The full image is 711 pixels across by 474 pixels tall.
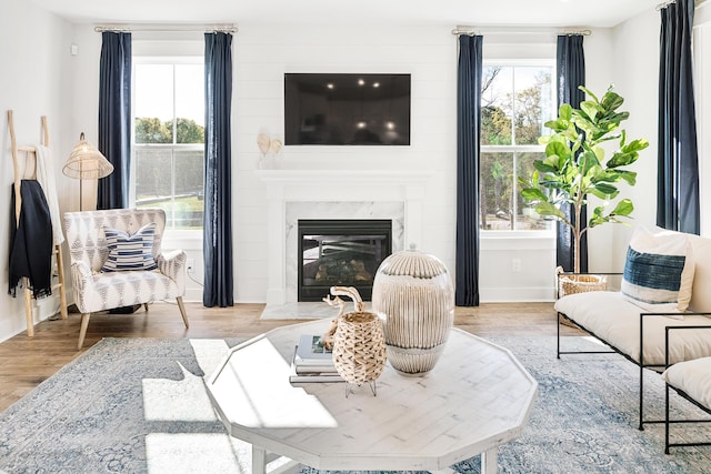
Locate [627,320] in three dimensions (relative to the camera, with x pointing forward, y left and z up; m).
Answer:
(2.44, -1.35, -0.42)

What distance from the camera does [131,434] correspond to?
2174mm

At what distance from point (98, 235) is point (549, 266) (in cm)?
408

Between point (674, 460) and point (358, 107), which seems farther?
point (358, 107)

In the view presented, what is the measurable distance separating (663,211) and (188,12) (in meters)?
4.31

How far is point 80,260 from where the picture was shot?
11.5ft

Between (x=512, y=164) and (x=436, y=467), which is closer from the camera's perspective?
(x=436, y=467)

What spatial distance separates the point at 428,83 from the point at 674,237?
271 centimetres

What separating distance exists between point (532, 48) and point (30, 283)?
484 centimetres

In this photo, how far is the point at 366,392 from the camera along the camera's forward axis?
62.3 inches

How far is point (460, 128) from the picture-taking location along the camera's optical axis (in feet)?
15.2

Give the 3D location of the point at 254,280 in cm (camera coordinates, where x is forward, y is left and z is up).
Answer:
(477, 98, -42)

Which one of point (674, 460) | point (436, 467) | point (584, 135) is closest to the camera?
point (436, 467)

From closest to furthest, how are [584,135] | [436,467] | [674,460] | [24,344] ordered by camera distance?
[436,467] < [674,460] < [24,344] < [584,135]

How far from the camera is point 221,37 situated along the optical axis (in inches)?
179

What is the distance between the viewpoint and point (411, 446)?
1252mm

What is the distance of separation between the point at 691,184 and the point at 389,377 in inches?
124

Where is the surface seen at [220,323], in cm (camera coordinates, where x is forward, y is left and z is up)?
(406, 112, -72)

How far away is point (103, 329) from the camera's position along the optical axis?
3.87 metres

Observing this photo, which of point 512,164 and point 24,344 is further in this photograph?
point 512,164

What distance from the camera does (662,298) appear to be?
2600 millimetres

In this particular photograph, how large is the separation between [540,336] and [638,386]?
38.8 inches

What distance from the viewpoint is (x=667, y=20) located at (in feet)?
12.7
